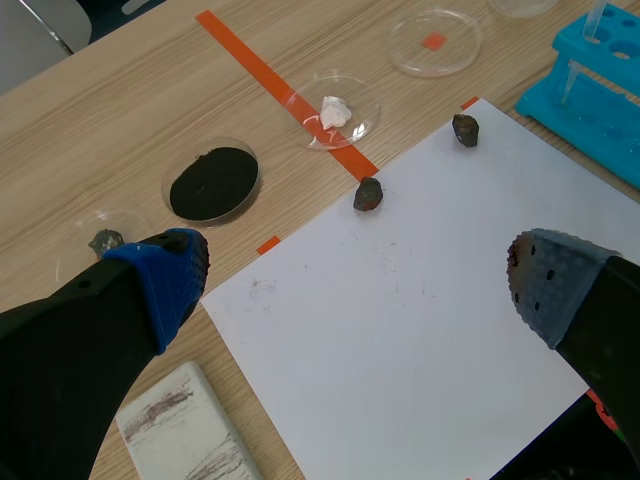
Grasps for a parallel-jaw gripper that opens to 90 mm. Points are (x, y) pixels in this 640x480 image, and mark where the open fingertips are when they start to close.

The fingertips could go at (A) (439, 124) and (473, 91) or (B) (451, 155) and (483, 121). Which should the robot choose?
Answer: B

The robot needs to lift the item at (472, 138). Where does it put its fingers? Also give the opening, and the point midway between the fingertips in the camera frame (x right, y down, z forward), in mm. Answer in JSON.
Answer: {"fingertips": [[444, 152], [478, 117]], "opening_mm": 48, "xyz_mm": [116, -94, 329]}

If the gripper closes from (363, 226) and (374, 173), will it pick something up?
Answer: Yes

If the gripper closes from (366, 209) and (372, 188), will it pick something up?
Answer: No

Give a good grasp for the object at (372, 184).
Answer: [[347, 192], [394, 206]]

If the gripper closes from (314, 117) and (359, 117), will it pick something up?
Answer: Yes

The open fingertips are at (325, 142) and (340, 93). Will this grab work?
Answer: Yes

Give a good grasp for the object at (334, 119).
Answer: [[309, 122], [362, 111]]

